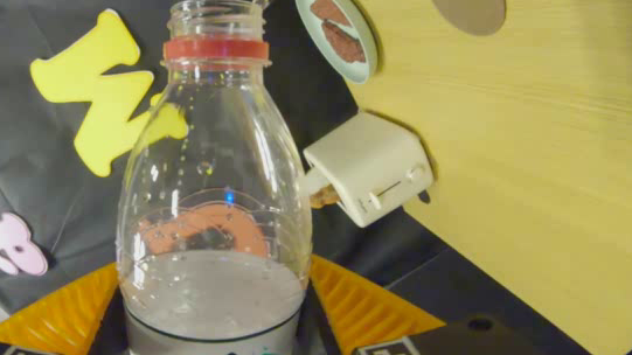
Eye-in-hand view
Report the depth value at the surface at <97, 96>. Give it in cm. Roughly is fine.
71 centimetres

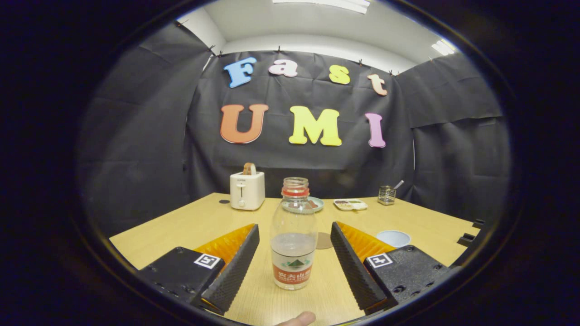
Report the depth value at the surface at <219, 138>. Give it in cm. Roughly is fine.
88 centimetres

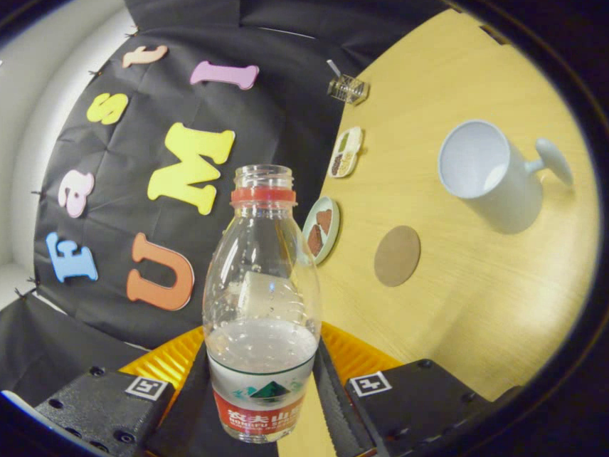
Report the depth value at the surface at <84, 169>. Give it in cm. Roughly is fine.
60 centimetres

